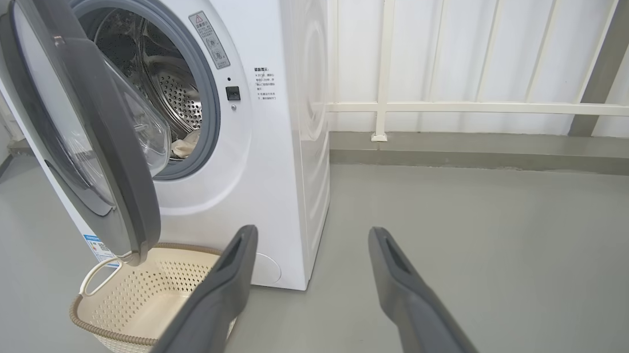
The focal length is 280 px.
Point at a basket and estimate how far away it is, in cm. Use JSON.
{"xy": [127, 310], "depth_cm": 59.3}
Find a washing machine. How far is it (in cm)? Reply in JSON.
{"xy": [193, 55], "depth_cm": 41.4}
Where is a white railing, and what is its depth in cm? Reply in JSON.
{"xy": [382, 106], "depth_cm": 109.7}
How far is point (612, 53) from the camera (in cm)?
97.1
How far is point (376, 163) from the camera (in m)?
1.184
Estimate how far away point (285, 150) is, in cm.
45.0
